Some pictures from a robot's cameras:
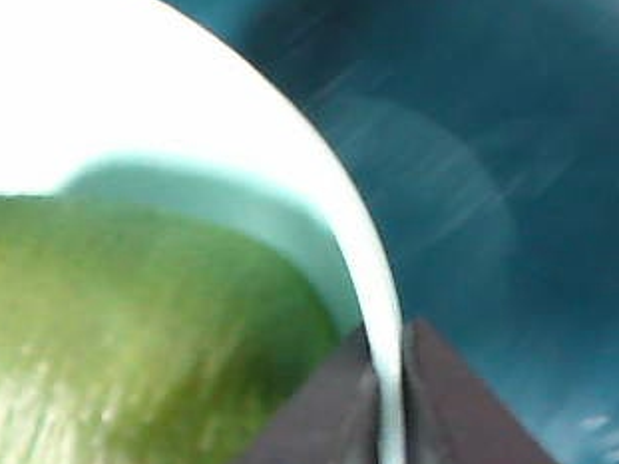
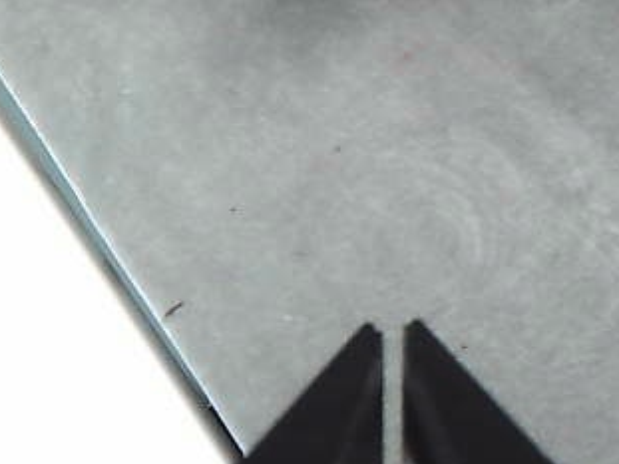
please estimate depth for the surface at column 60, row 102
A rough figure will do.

~0.43 meters

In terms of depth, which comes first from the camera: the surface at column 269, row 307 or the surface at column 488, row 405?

the surface at column 488, row 405

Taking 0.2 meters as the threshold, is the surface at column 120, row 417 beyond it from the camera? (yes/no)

yes

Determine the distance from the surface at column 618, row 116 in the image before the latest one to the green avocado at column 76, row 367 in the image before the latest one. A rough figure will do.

~0.14 meters

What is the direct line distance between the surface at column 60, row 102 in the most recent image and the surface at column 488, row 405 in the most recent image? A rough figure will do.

~0.36 meters

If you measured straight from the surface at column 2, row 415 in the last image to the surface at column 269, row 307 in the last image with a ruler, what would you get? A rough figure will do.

~0.12 meters

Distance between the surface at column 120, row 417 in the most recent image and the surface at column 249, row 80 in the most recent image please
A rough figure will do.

~0.15 meters

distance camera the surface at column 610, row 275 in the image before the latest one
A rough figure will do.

~0.21 meters

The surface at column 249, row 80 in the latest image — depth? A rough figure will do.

~0.40 meters

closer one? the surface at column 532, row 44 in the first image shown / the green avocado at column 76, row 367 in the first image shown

the green avocado at column 76, row 367 in the first image shown

